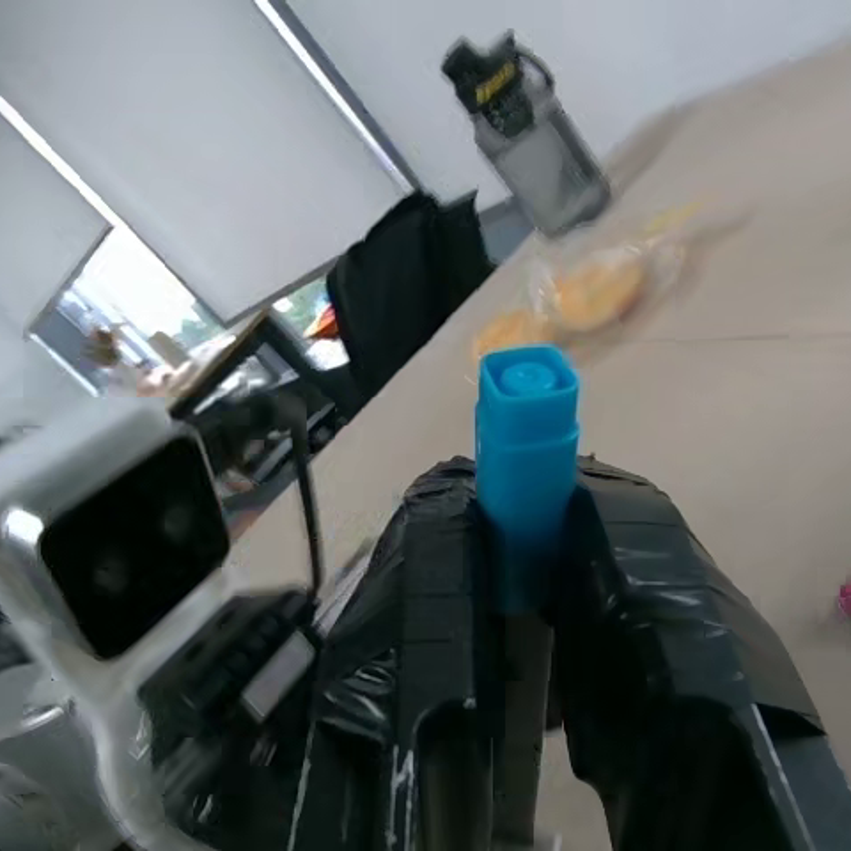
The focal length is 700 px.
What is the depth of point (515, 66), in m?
0.585
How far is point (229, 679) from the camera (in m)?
0.140
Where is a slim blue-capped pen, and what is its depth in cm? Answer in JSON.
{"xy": [523, 445], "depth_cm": 7.3}
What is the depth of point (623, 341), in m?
0.423
